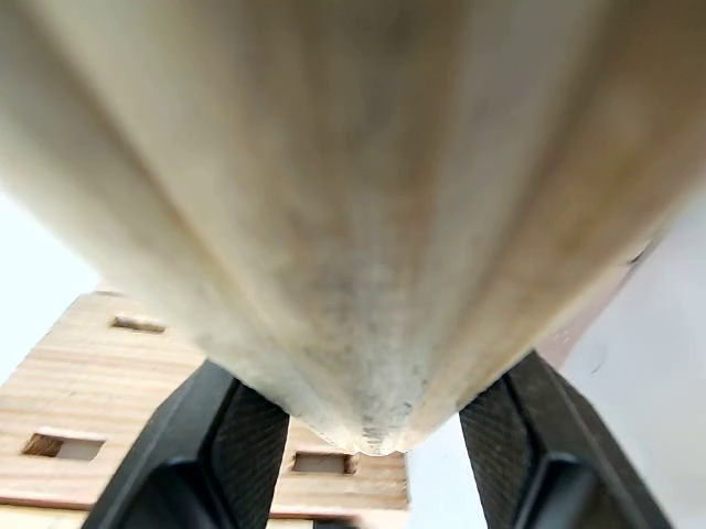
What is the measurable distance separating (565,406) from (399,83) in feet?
0.193

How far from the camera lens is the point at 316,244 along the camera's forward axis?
0.045m

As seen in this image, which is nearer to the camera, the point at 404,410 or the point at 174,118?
the point at 174,118

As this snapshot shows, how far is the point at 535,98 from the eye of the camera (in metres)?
0.035

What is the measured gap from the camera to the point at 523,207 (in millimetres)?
42

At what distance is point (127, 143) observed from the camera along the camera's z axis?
37mm

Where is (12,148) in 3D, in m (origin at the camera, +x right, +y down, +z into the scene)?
(-0.039, -0.015, 0.036)

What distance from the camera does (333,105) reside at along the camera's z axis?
0.117 feet

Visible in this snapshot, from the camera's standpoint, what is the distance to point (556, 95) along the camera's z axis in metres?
0.035

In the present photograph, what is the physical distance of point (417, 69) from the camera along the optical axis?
0.035 m

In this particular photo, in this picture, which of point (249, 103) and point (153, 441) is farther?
point (153, 441)

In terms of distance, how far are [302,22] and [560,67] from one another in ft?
0.087

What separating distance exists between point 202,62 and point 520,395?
0.068 meters

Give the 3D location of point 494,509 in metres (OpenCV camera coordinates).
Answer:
(0.026, 0.045, 0.067)

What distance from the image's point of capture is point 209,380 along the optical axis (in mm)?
65

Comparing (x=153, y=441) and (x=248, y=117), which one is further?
(x=153, y=441)

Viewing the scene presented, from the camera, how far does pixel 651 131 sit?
1.43 inches

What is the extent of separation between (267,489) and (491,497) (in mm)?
47

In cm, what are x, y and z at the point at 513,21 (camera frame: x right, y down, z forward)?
(1.5, -2.6, 3.3)

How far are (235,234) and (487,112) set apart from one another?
0.033 meters
